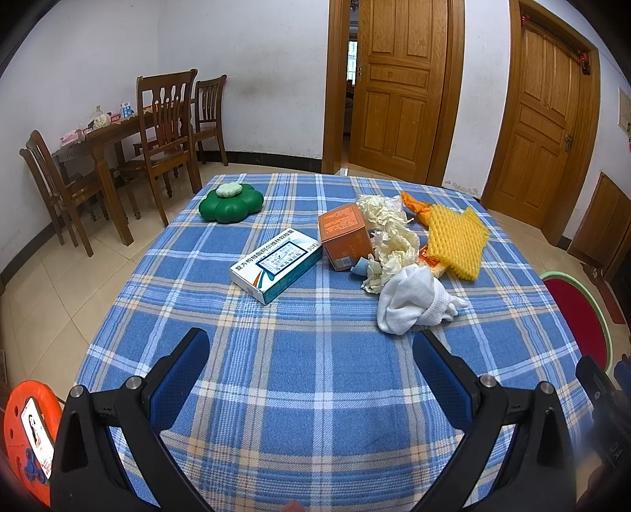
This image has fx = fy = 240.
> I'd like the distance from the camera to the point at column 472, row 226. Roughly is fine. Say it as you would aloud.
Two hundred sixty-two millimetres.
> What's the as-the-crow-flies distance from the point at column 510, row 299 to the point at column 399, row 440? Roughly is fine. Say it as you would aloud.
Two hundred fifteen millimetres.
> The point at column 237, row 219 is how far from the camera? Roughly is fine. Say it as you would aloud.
Three hundred thirteen millimetres.
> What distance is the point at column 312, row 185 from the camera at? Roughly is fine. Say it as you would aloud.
Four hundred nineteen millimetres.
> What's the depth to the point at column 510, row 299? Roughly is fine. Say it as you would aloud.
Two hundred seventeen millimetres.
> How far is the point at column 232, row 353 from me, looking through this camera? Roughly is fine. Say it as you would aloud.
One hundred seventy-six millimetres.
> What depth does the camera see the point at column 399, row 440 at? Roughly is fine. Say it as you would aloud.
One hundred twenty-three millimetres.
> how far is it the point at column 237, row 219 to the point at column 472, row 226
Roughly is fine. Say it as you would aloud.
Three hundred twelve millimetres.
